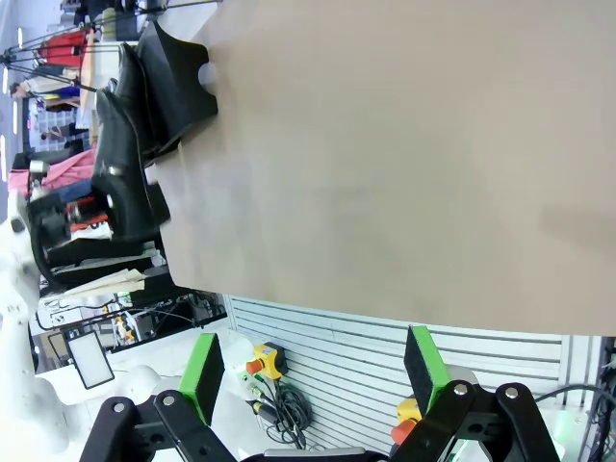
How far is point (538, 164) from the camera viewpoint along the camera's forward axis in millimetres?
260

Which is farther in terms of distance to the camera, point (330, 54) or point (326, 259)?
point (326, 259)

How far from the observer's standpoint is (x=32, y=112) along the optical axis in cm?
599.9

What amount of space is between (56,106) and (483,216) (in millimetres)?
5829

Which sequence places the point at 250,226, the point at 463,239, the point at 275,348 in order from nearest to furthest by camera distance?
the point at 463,239
the point at 250,226
the point at 275,348

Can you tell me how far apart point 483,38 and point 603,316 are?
28.1cm

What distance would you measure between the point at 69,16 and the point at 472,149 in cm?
866.5

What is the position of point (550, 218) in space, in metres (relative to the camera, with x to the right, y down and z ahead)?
(0.216, -0.016, 0.262)

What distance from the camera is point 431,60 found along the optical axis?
31.3cm

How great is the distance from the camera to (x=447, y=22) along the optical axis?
28.6cm

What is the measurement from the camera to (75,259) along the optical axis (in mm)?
1736

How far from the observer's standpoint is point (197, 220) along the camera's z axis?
82.5cm

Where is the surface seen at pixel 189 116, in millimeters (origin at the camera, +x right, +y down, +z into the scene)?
(-227, -227, 611)

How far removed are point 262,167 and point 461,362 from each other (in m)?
0.46

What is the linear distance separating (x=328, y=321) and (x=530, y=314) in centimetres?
50.3

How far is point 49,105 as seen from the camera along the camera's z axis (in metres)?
3.89

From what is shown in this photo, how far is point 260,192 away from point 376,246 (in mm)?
251

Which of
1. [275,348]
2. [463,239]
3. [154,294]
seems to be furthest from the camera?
[154,294]

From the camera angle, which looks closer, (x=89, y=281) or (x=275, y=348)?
(x=275, y=348)

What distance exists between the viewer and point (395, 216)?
0.40 meters

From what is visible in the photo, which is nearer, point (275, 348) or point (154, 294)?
point (275, 348)

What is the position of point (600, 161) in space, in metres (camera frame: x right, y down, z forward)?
(0.243, -0.063, 0.214)

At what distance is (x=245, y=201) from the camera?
24.94 inches
